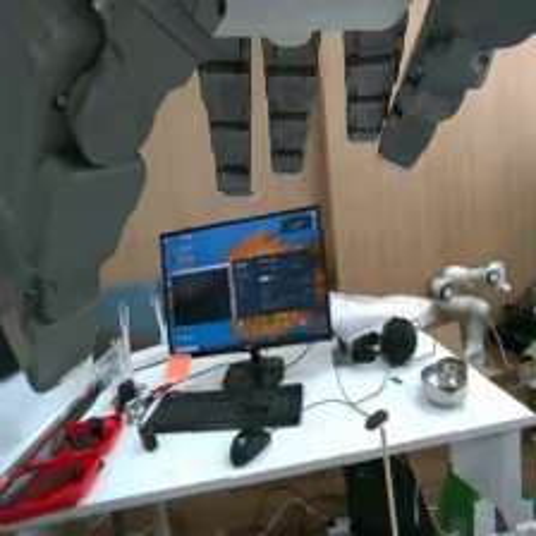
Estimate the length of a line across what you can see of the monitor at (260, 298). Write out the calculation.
True size ≈ 54.1 cm
Opposite edges: (165, 308), (327, 291)
Apparent size = sqrt((327 - 165)^2 + (308 - 291)^2) = 163 px
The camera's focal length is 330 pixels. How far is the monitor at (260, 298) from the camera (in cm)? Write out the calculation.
Distance from the camera = focal length * true size / apparent size = 330 * 54.1 / 163 = 109.5 cm
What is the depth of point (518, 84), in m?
2.60
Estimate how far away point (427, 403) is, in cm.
82.2
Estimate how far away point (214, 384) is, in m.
1.10
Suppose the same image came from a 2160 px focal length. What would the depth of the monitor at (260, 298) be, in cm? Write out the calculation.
Distance from the camera = focal length * true size / apparent size = 2160 * 54.1 / 163 = 716.9 cm
